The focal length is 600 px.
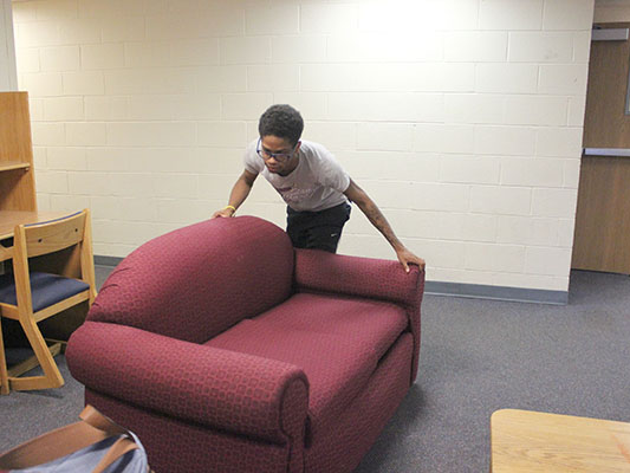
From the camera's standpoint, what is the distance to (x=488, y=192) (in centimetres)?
416

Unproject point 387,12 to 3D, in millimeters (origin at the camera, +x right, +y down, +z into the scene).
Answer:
(487, -1515, 4081)

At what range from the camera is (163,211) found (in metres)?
4.80

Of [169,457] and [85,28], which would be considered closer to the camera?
[169,457]

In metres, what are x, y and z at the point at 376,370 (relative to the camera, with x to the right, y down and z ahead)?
(0.24, 0.53, 2.36)

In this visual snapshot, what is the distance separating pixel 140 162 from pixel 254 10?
1.49 metres

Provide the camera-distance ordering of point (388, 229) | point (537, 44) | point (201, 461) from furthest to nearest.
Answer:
point (537, 44) → point (388, 229) → point (201, 461)

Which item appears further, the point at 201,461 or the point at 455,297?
the point at 455,297

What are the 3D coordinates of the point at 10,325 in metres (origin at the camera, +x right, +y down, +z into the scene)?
(-1.68, 0.49, 3.30)

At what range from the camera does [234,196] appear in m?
2.89

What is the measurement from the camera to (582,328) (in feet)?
12.2

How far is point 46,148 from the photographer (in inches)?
197

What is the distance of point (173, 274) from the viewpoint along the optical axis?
7.00 ft

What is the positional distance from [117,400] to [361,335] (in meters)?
0.94

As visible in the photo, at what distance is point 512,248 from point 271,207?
177 cm

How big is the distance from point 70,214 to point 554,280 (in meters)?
3.14

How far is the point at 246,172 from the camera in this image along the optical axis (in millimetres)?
2916

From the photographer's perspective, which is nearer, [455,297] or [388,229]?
[388,229]

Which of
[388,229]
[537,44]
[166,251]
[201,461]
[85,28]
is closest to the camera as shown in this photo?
[201,461]

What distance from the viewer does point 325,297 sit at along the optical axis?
9.38 feet

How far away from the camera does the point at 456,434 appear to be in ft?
8.22

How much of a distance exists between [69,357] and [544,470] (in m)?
1.42

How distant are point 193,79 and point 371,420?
126 inches
